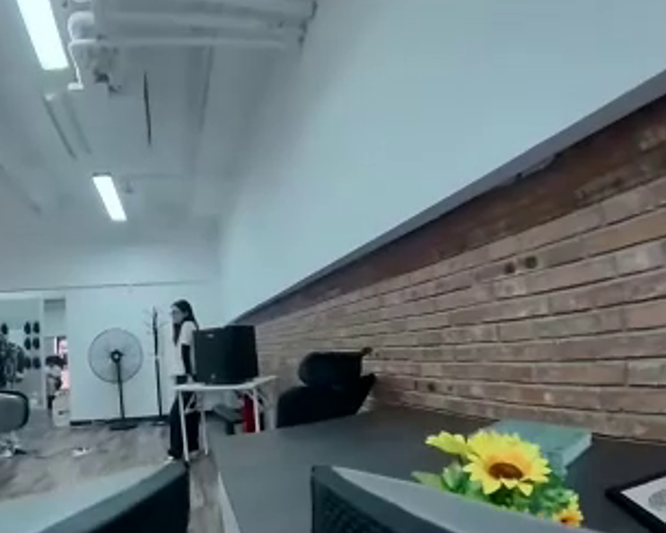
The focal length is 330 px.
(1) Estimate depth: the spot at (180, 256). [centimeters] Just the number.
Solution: 425.3
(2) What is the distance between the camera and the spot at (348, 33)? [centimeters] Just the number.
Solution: 132.9
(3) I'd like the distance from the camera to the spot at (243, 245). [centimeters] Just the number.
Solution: 320.1
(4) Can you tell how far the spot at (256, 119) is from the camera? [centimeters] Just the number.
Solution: 262.6
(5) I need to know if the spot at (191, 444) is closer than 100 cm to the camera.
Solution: no
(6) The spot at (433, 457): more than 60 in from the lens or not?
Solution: no
